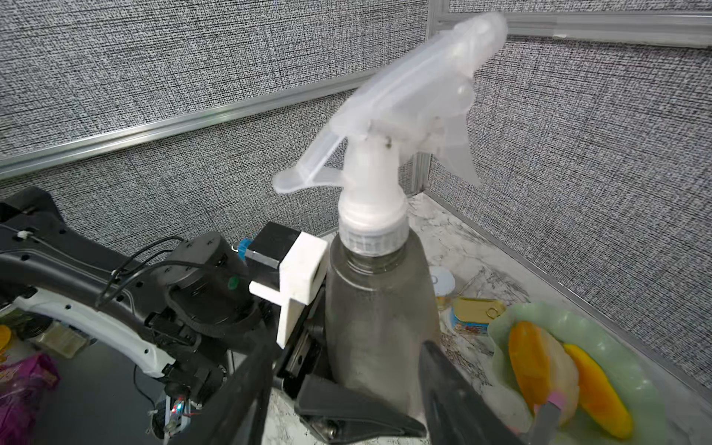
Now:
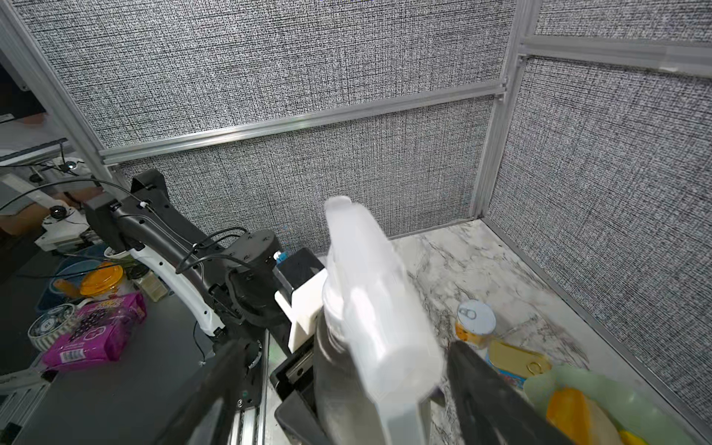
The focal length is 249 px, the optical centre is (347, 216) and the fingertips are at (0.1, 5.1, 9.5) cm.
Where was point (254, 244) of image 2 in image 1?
[198, 250]
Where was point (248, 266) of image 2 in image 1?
[200, 270]
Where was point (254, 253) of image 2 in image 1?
[200, 259]
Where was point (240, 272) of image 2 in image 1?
[184, 287]
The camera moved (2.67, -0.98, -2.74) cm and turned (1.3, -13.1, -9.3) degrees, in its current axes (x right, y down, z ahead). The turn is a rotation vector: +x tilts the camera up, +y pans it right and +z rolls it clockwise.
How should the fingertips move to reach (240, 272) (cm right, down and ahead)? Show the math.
Same point in image 1: (184, 287)
Lens distortion: small
With the camera's turn undone = (184, 287) rotated by (-1.3, 13.1, 9.3) degrees = (247, 265)
Disparity in x = 247 − 240 = 7 px, too small to triangulate
Depth by eye ≈ 25.5 cm
Right of the camera ≈ -10.9 cm
Down from the camera ≈ 5.3 cm
From the fingertips = (right, down, depth) − fingertips = (-10.9, 5.3, 25.5) − (0.1, 5.1, 9.5) = (-11.0, 0.2, 16.0) cm
Between the fingers? no
